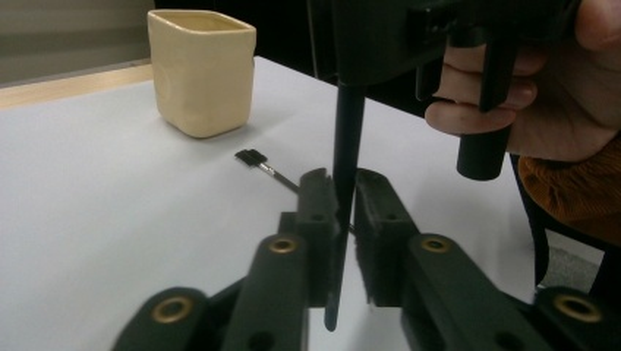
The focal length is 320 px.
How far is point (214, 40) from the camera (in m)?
0.281
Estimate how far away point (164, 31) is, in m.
0.283
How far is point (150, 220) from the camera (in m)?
0.238
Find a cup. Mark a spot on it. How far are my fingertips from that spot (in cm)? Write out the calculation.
Where the fingertips would meet: at (337, 196), depth ≈ 11.4 cm
Cup: at (204, 43), depth ≈ 27.6 cm
Forward = object depth - fingertip depth = 27.6 - 11.4 = 16.2 cm
Right of the fingertips ≈ -10.3 cm
Down from the fingertips ≈ -12.4 cm
Total distance = sqrt(forward^2 + right^2 + down^2) = sqrt(16.2^2 + (-10.3)^2 + (-12.4)^2) = 22.9 cm
